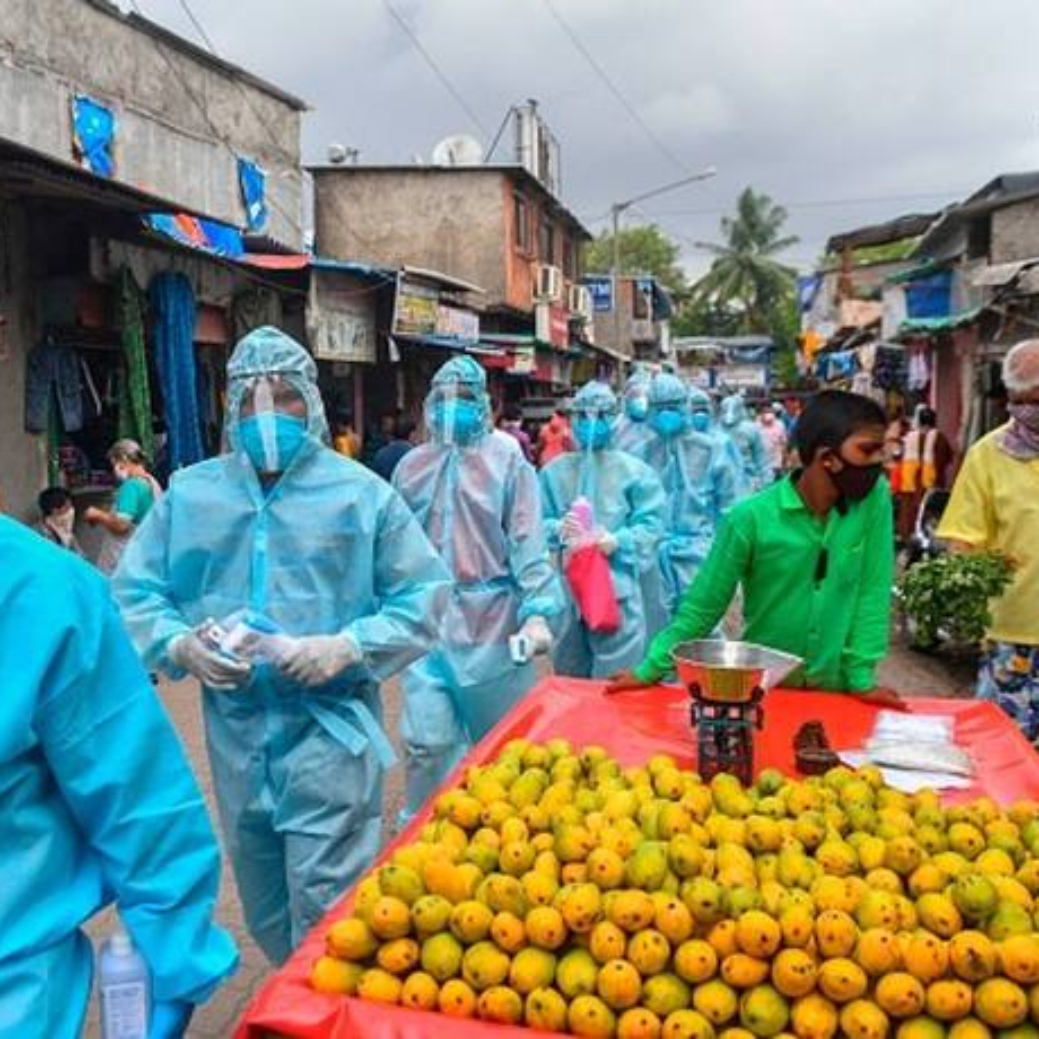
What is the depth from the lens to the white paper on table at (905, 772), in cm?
300.7
